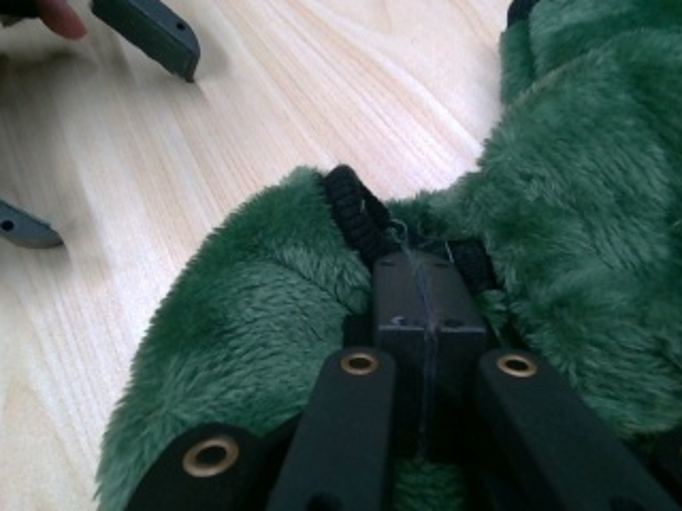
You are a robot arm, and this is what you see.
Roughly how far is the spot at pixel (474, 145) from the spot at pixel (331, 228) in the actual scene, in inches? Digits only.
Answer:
2.7
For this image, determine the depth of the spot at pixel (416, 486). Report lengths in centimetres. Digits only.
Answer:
7.8
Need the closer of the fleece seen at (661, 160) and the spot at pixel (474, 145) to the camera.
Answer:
fleece seen at (661, 160)
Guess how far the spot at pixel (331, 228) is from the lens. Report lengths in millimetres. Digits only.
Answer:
101
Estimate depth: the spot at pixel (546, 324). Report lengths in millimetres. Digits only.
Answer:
81
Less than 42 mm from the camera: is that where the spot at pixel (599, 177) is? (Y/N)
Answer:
N
